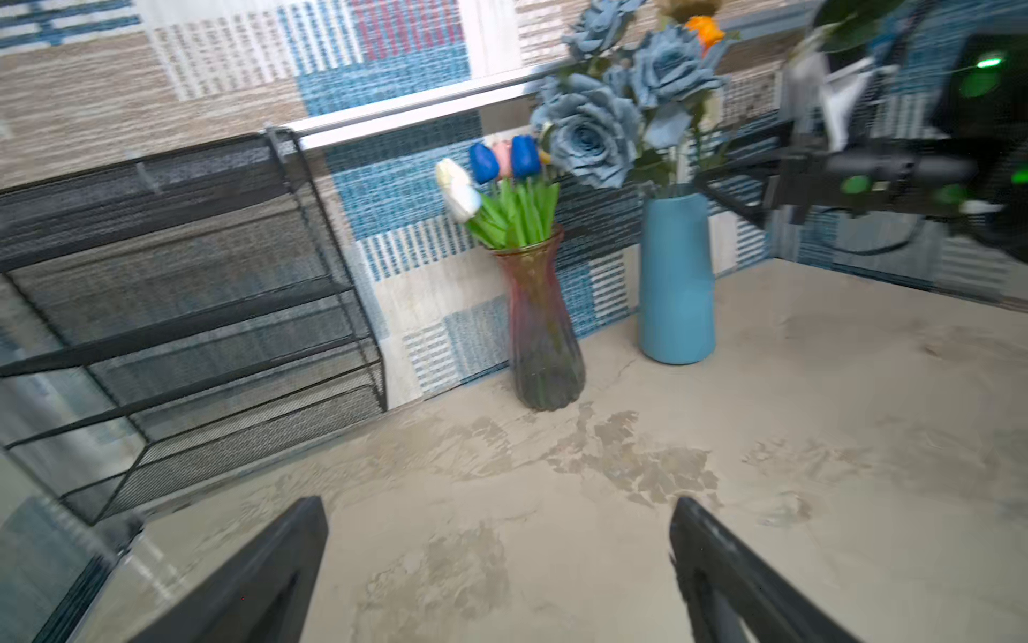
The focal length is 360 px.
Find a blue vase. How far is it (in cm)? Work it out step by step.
Position in the image: (676, 273)
Edge pixels: (675, 186), (678, 364)
Size in pixels = sqrt((678 - 675)^2 + (364 - 186)^2) = 178 px
Actual size: about 21.9 cm
Depth = focal length * actual size / size in pixels = 360 * 21.9 / 178 = 44.3 cm
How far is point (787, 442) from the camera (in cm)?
36.1
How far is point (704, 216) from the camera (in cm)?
43.6
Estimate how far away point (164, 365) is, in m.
0.452
